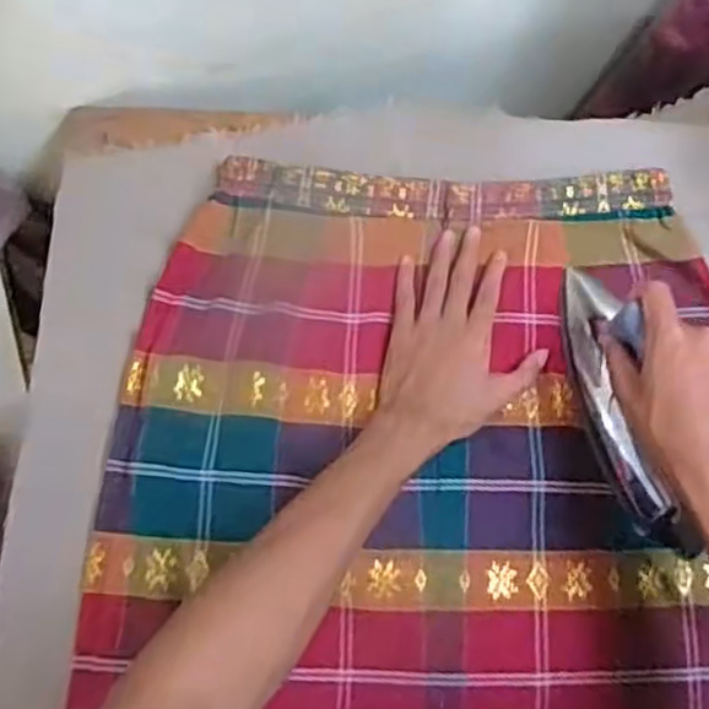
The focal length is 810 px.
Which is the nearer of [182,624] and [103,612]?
[182,624]

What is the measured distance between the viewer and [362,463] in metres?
0.540

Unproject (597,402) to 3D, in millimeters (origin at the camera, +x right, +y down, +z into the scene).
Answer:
(191, 37, 624)

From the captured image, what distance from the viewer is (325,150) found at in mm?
692

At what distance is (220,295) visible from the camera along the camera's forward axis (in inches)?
25.95

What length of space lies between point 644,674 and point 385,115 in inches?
18.76

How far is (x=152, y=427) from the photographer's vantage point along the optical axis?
2.070 feet

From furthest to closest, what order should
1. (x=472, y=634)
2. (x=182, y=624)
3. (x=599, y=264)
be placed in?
(x=599, y=264)
(x=472, y=634)
(x=182, y=624)

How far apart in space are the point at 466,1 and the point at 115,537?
54.1 centimetres

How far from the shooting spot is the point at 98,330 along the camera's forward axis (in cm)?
67.0

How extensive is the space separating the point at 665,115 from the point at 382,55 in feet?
0.918

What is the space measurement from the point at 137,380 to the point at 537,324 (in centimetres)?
31.3

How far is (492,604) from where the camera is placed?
0.588 meters

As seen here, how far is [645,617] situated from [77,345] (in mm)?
477

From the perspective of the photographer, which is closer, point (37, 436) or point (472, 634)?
point (472, 634)

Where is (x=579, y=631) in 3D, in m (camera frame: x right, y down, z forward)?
(0.160, 0.194, 0.583)

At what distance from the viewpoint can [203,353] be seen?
64.5 centimetres

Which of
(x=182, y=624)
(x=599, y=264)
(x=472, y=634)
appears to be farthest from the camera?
(x=599, y=264)

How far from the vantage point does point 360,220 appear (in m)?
0.665

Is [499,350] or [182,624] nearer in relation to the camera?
[182,624]

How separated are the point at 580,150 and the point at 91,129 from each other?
426 mm

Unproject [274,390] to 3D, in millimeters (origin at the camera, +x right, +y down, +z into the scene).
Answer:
(-60, 26, 632)

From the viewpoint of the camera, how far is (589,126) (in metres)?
0.683
